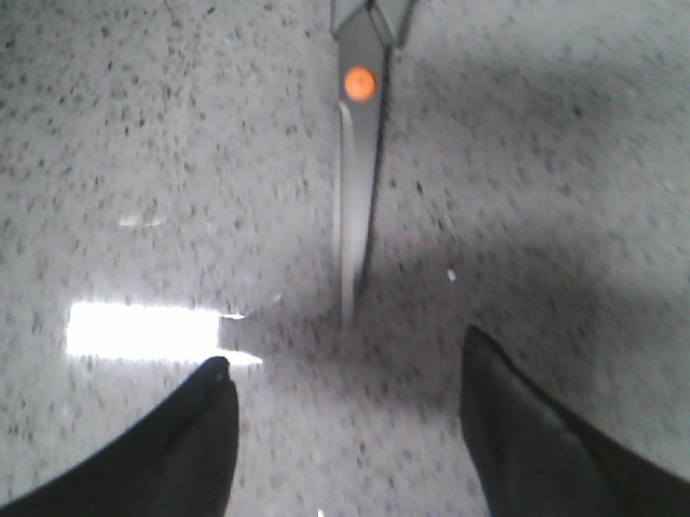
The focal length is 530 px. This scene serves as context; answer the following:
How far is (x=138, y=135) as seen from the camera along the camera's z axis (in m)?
0.182

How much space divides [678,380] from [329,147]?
0.470 ft

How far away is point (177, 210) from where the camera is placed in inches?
7.20

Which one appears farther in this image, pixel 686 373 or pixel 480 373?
pixel 686 373

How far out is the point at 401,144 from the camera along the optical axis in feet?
0.596

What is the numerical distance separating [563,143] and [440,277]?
61mm

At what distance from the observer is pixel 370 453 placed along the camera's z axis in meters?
0.185

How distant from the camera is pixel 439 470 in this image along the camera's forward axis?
18.4cm

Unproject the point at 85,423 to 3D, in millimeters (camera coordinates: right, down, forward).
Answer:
(-89, 62, 185)

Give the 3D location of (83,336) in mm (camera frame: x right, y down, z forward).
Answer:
(-89, 31, 184)

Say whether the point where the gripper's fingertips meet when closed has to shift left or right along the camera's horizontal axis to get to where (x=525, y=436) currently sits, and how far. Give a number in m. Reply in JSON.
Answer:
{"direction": "right", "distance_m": 0.025}

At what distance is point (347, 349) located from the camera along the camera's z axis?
0.602ft

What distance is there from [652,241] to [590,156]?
0.117 ft

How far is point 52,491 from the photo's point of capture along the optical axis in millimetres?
68

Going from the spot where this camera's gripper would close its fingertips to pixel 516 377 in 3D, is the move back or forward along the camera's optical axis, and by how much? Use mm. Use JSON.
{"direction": "back", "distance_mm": 20}

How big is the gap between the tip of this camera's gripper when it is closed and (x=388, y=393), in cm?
7.2

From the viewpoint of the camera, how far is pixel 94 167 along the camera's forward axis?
0.183 meters

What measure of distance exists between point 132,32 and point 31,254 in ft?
0.273

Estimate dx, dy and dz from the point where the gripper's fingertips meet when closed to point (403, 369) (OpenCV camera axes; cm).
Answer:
(1.8, 1.1, 6.8)

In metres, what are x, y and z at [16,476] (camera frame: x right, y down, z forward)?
(-0.114, 0.081, 0.187)

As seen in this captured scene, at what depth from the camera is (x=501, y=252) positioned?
18.2 centimetres

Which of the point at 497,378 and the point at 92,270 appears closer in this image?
the point at 497,378

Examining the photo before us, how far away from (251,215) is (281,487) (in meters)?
0.095

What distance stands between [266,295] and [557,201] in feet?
0.342

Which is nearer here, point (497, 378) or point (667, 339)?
point (497, 378)
